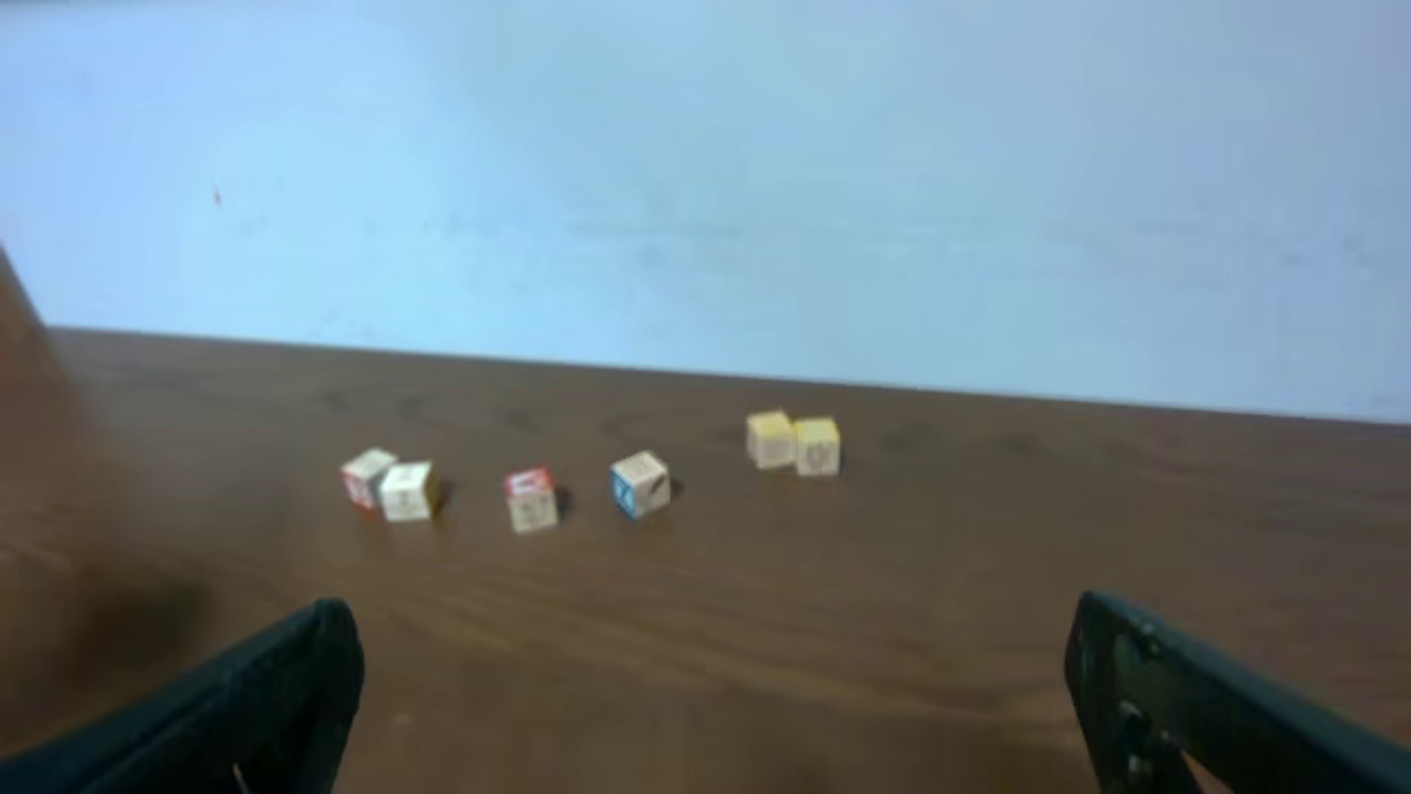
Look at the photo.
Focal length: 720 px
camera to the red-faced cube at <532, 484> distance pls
487 millimeters.
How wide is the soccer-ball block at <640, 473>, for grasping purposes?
41 millimeters.
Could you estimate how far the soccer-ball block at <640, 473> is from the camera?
492 millimeters.
